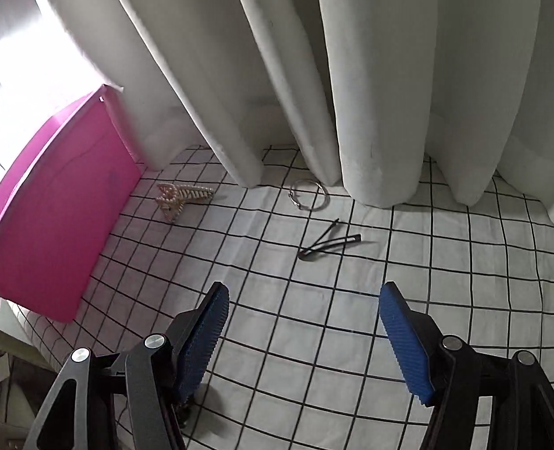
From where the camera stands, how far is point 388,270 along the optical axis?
255mm

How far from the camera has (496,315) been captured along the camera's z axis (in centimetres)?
19.2

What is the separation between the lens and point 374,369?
206 millimetres

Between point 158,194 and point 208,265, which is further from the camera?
point 158,194

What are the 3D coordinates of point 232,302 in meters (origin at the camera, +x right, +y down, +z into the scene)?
(-0.048, 0.081, 0.278)

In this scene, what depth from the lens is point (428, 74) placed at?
0.165 m

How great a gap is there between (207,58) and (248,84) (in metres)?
0.073

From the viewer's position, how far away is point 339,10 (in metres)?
0.135

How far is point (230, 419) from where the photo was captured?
0.683 ft

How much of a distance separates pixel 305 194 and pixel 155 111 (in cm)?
28.6

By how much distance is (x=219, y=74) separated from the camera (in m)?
0.291

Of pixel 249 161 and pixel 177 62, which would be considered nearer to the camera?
pixel 177 62

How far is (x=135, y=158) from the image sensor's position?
441 millimetres

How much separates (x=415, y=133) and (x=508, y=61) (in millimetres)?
110

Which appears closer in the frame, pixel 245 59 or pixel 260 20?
pixel 260 20

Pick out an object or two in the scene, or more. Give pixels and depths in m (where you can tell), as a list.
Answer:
- thin silver ring (308, 193)
- cloth (480, 277): 0.218 m

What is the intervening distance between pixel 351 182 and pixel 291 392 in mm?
221

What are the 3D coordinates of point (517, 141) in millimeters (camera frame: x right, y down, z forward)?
(270, -96, 210)
